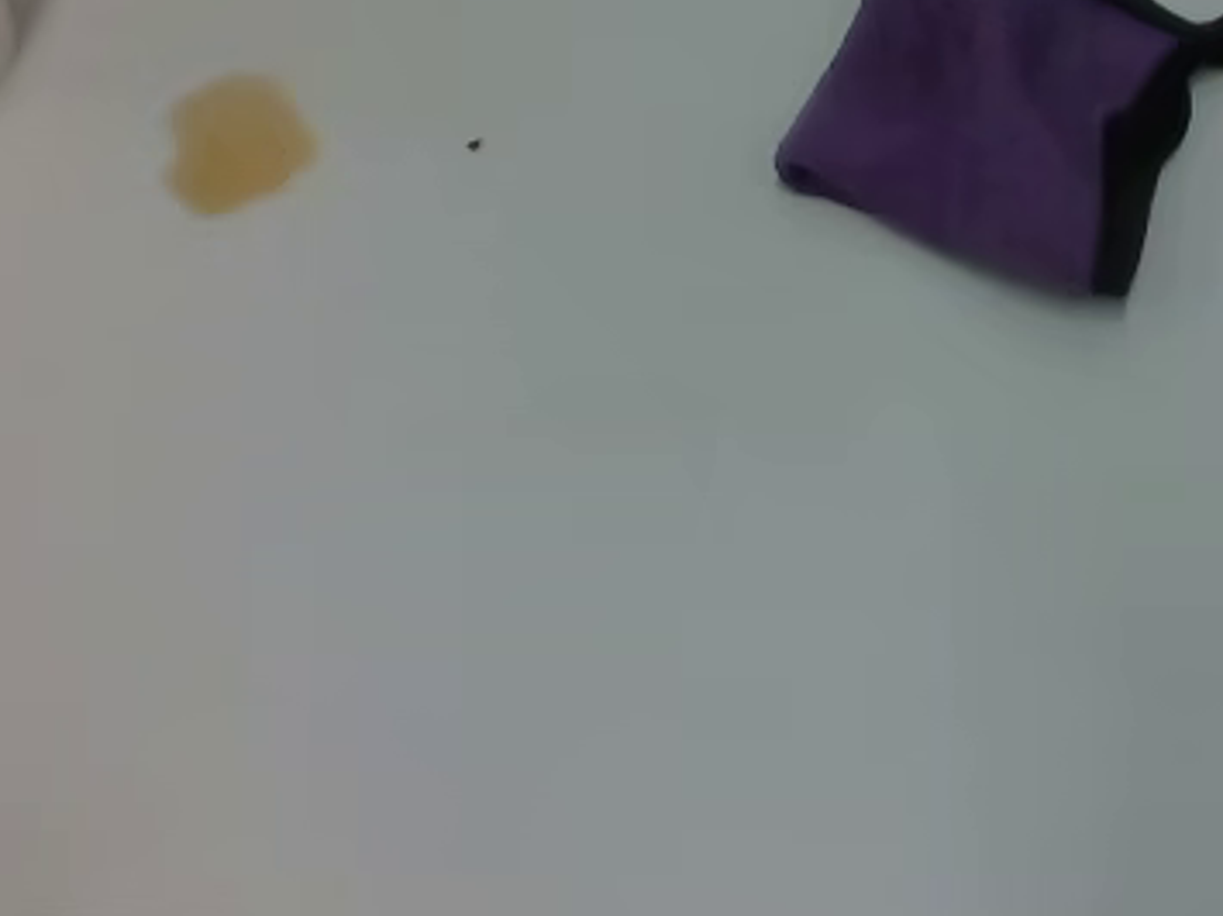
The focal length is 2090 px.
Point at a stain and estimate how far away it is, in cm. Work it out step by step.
Location: (239, 129)
Edge pixels: (171, 173), (297, 110)
Apparent size = sqrt((297 - 171)^2 + (173 - 110)^2) = 141 px
True size ≈ 3.9 cm
Distance from the camera = focal length * true size / apparent size = 2090 * 3.9 / 141 = 57.8 cm
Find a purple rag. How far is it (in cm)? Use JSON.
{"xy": [997, 111], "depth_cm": 59.4}
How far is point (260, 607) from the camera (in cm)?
52.3
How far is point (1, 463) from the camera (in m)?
0.543
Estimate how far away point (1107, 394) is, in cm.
55.8
